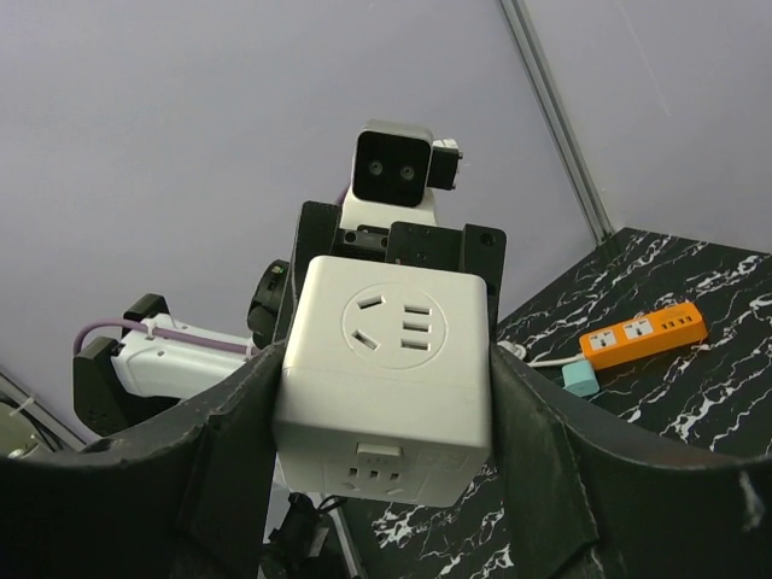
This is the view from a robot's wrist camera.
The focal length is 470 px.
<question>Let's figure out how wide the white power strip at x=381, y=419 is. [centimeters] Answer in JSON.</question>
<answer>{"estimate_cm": 5.6}</answer>
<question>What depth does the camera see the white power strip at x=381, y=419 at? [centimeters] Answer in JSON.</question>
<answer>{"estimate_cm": 12.1}</answer>
